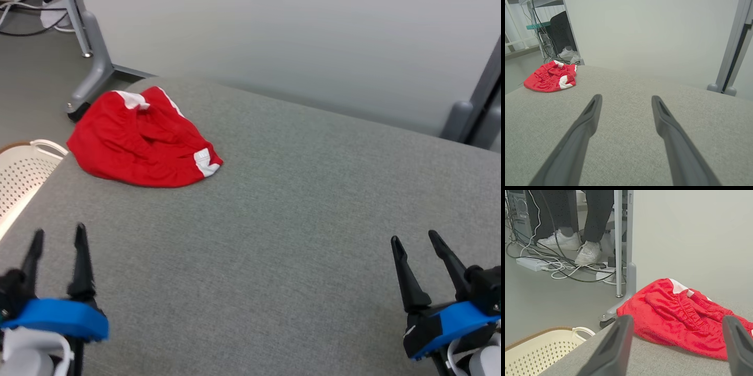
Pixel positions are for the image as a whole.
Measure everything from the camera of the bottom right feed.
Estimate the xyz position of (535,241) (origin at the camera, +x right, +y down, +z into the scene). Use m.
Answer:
(-0.659, -0.289, 1.904)

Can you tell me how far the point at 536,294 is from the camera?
1.34 m

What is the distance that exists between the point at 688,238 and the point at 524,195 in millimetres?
1356

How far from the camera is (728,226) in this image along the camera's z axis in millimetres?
719

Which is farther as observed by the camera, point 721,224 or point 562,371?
point 721,224

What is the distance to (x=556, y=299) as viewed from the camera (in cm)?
127.9

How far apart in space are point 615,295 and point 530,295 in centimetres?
42.6

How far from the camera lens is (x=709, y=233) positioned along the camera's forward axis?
2.520ft

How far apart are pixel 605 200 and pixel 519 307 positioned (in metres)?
0.71

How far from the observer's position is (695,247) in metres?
0.82

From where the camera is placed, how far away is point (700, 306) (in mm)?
431

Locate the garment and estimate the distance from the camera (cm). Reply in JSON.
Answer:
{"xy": [685, 325], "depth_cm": 36.0}

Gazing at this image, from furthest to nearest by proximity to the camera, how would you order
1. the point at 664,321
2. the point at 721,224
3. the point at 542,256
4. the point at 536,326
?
the point at 542,256 > the point at 536,326 > the point at 721,224 > the point at 664,321

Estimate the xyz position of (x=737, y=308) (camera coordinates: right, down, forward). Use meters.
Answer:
(0.220, 0.051, 0.446)

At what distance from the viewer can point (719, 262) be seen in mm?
773

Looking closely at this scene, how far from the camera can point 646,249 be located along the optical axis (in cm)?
96.4

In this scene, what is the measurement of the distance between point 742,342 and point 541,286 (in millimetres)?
1434

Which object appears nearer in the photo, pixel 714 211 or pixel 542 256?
pixel 714 211
